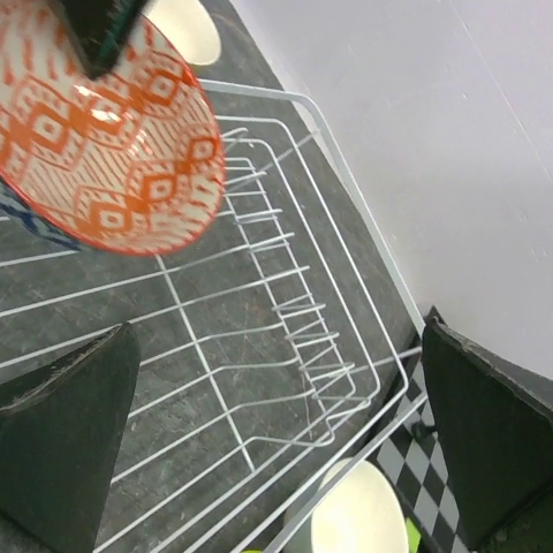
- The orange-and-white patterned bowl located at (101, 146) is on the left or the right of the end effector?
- left
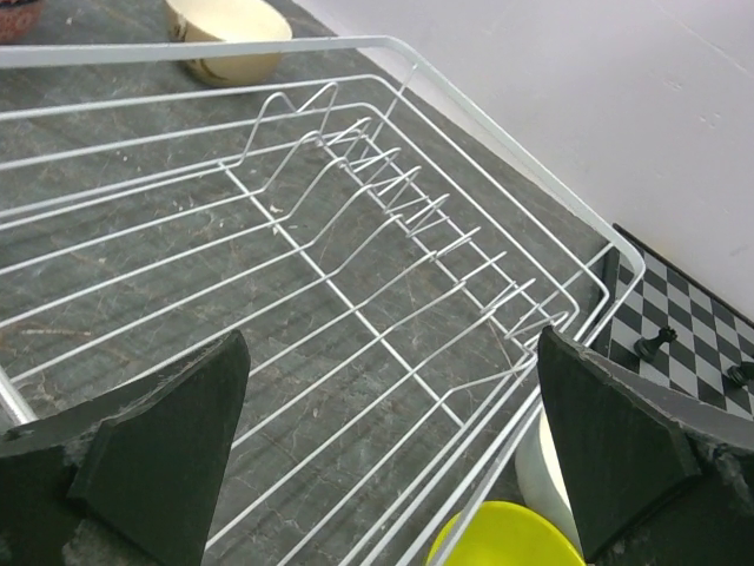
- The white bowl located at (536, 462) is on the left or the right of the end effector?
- right
